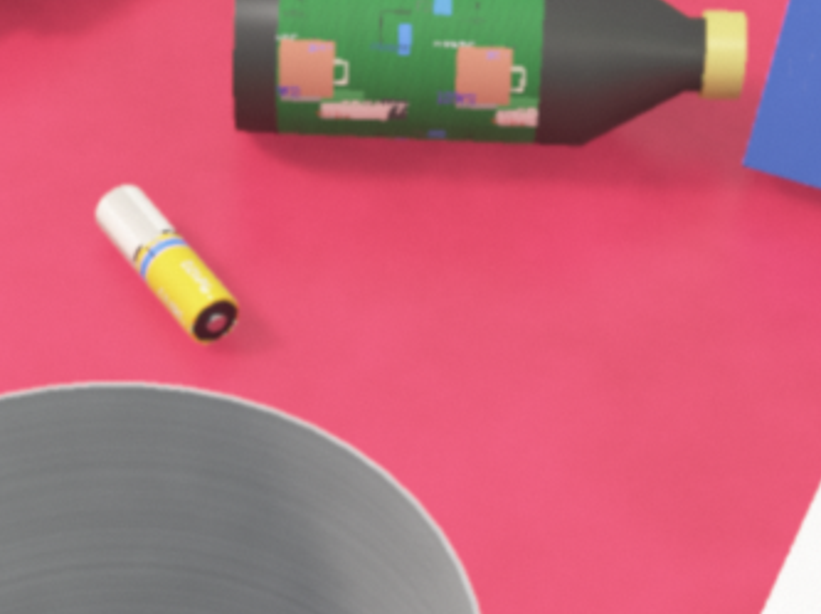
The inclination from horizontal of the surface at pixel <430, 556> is 89°.
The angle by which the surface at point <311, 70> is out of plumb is 18°.
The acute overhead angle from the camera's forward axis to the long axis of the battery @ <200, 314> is 35°.
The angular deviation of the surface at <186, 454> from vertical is 2°.
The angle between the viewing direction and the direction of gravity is 47°.
